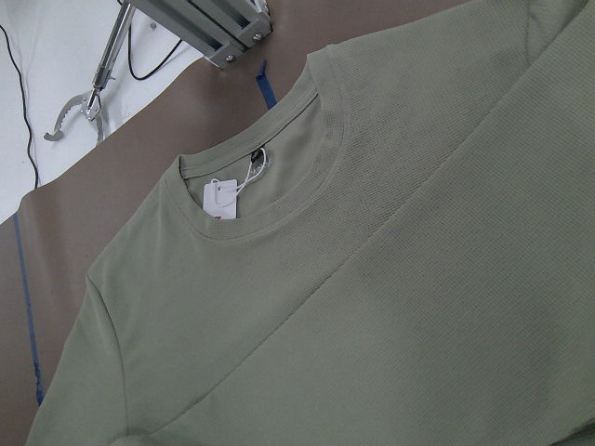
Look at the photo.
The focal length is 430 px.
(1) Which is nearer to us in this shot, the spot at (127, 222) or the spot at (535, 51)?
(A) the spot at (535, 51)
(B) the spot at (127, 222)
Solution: (A)
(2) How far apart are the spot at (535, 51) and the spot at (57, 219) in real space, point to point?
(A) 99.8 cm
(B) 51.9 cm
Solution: (B)
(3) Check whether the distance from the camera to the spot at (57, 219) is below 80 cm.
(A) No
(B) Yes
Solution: (B)
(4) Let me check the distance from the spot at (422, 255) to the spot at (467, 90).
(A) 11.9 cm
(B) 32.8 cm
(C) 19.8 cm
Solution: (A)
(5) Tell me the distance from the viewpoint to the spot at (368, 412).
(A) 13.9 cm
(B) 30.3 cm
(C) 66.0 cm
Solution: (B)
